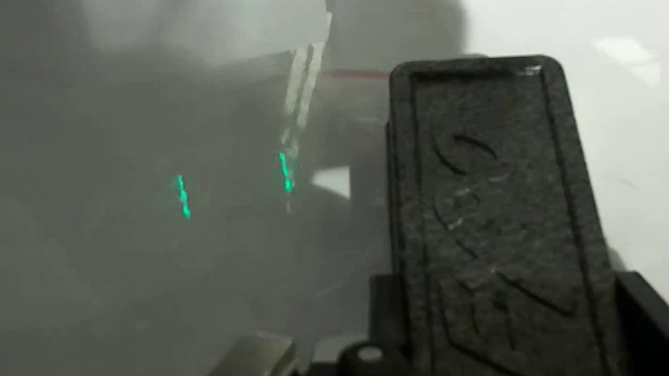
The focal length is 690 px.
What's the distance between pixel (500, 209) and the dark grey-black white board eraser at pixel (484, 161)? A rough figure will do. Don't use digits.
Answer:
Eighteen millimetres.
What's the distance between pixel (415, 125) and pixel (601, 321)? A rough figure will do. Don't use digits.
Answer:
Seventy-six millimetres.
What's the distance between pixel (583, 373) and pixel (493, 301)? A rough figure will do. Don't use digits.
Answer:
Twenty-six millimetres.
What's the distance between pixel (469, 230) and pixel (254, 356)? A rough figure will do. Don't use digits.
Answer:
Seventy-four millimetres.
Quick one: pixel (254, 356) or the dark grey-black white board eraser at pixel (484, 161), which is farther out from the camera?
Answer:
The dark grey-black white board eraser at pixel (484, 161).
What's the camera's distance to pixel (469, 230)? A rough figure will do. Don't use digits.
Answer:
One hundred seventy millimetres.
